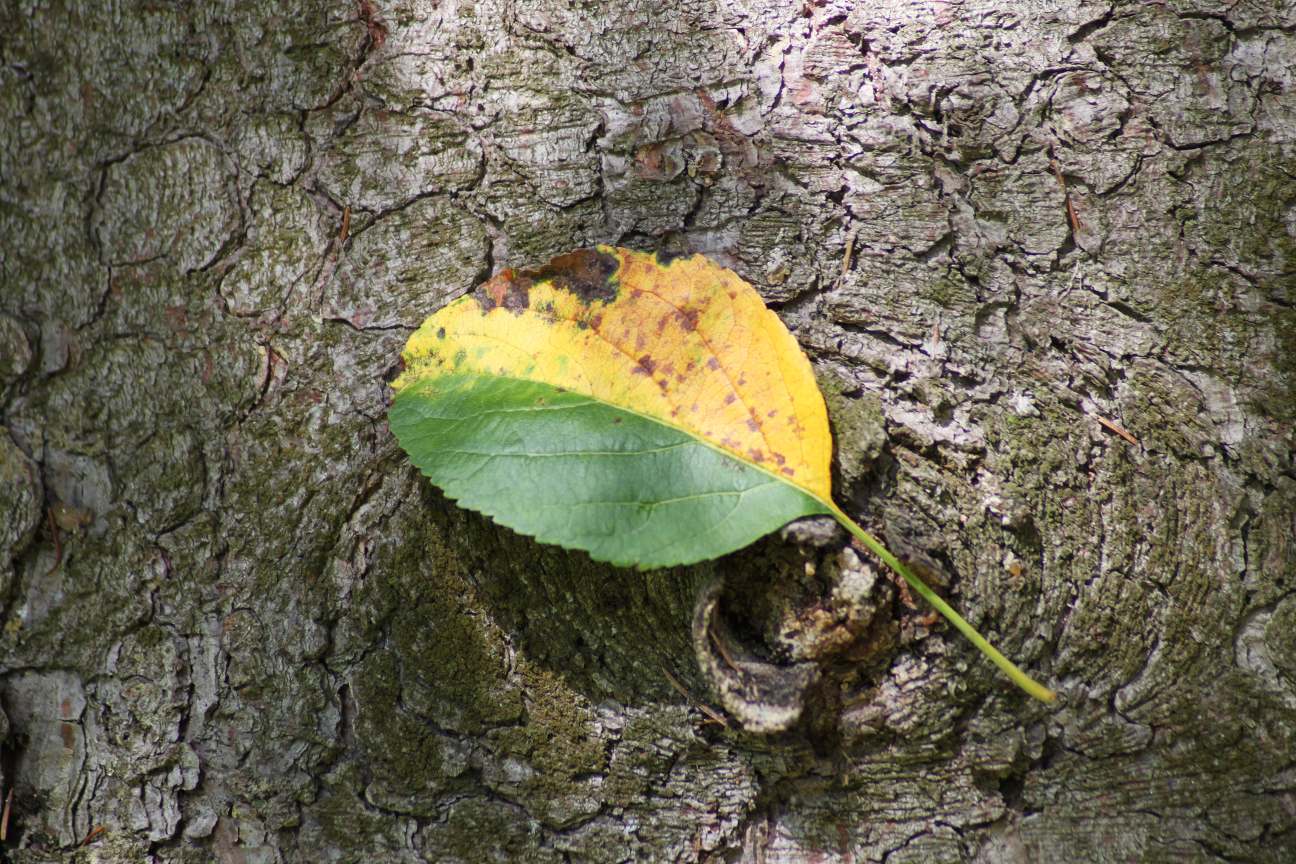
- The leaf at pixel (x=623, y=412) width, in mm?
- I'd estimate 48mm.
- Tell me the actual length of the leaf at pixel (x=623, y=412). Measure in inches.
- 4.5in.
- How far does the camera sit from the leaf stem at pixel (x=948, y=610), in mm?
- About 126mm.
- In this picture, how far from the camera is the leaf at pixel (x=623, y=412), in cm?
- I'd say 13.4cm.
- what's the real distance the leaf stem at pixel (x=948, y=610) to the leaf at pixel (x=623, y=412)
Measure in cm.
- Roughly 5.7cm.
